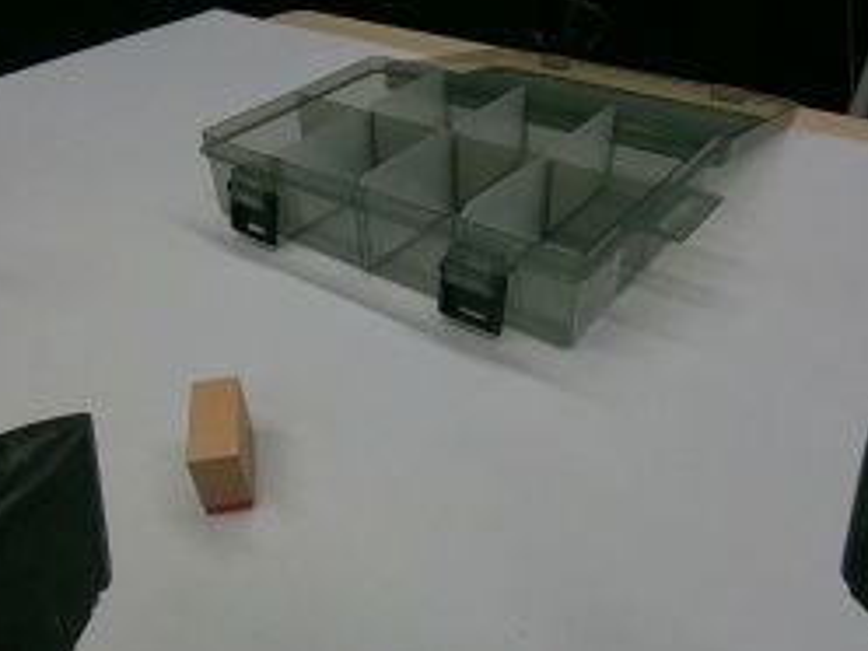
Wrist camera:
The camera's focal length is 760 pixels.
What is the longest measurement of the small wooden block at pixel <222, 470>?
Approximately 4.1 cm
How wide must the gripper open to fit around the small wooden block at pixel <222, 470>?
Approximately 1.7 cm
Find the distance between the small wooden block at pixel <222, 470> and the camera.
Approximately 21.9 cm
